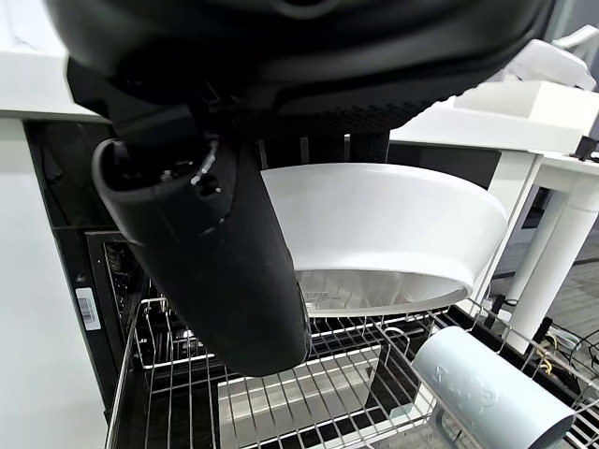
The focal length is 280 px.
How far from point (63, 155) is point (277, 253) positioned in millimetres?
250

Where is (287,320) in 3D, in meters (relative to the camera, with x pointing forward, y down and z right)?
(0.082, 0.026, -0.003)

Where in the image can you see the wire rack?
[280,389]

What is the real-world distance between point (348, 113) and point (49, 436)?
476 mm

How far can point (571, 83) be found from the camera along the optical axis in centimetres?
52.7

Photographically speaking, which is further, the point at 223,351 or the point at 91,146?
the point at 91,146

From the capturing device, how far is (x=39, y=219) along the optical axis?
250 millimetres

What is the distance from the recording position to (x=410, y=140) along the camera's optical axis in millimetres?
303

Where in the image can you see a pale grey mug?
(486, 397)

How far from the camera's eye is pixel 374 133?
0.316 ft

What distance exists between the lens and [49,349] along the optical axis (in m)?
0.29

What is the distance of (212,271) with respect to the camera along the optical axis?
0.203 feet

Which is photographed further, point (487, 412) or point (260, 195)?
point (487, 412)

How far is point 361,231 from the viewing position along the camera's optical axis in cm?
10.8

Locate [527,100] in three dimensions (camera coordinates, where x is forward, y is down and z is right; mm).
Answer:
(574, -267, 471)

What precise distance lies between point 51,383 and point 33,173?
8.98 inches

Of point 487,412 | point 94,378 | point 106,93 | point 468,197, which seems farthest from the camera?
point 94,378

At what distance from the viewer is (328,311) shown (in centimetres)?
22.2

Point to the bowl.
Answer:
[393,235]

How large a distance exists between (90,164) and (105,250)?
0.09 meters
